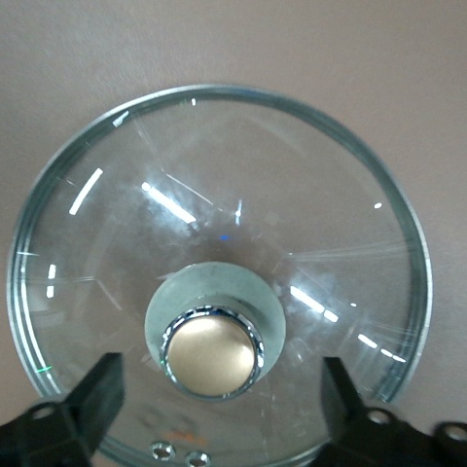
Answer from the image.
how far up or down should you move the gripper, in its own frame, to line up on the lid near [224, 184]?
Up 8.7 cm

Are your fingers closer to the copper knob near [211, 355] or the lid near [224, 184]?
The copper knob

